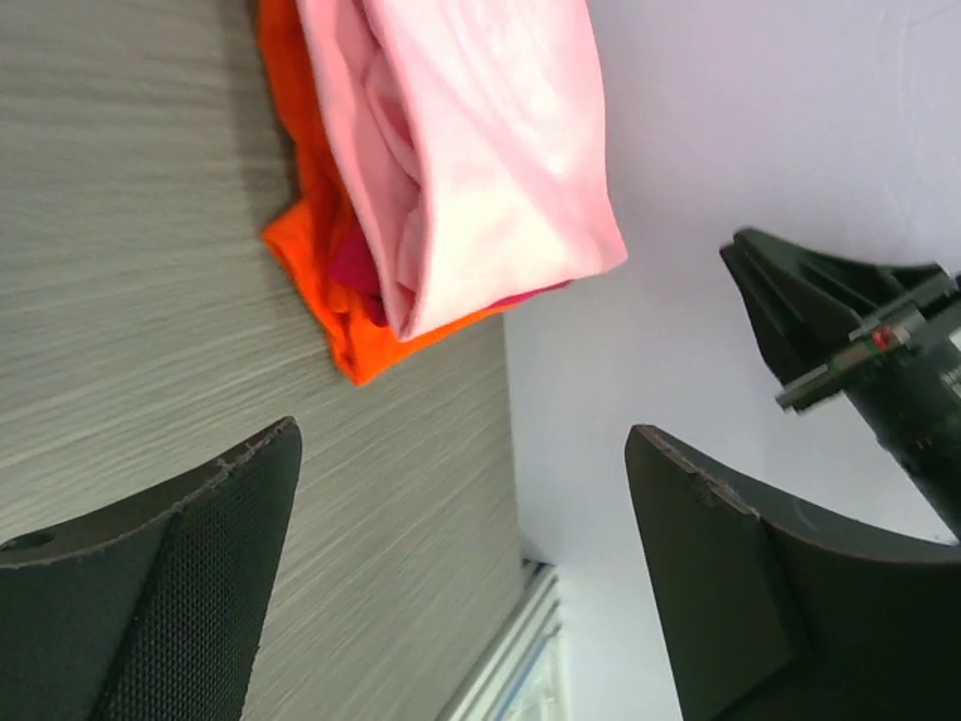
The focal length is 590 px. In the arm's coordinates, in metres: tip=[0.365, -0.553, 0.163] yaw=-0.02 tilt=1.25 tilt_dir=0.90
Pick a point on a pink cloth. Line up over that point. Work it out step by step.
Pink cloth: at (461, 105)
Where the gripper would land: (138, 410)
Error right in the image ≈ 0.089 m
Error up in the image ≈ 0.126 m
Image right, in the arm's axes = (cos(yaw), sin(yaw)) = (cos(-0.02), sin(-0.02)) = (1.000, -0.020)
Image up, in the arm's axes = (-sin(yaw), cos(yaw)) = (0.020, 1.000)
Move = error right * image right + error up * image up = 0.089 * (1.000, -0.020) + 0.126 * (0.020, 1.000) = (0.092, 0.124) m
New position = tip + move = (0.365, -0.553) + (0.092, 0.124) = (0.457, -0.429) m
Length of the move = sqrt(0.092^2 + 0.124^2) = 0.154 m
Lined up before moving (within 0.02 m)? 0.154 >= 0.02, so no
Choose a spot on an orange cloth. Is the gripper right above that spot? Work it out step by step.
Orange cloth: at (305, 236)
Where the gripper would land: (138, 410)
Error right in the image ≈ 0.068 m
Error up in the image ≈ 0.072 m
Image right, in the arm's axes = (cos(yaw), sin(yaw)) = (cos(-0.02), sin(-0.02)) = (1.000, -0.020)
Image up, in the arm's axes = (-sin(yaw), cos(yaw)) = (0.020, 1.000)
Move = error right * image right + error up * image up = 0.068 * (1.000, -0.020) + 0.072 * (0.020, 1.000) = (0.069, 0.071) m
New position = tip + move = (0.365, -0.553) + (0.069, 0.071) = (0.434, -0.482) m
Length of the move = sqrt(0.069^2 + 0.071^2) = 0.099 m
Lined up (within 0.02 m)? 0.099 >= 0.02, so no
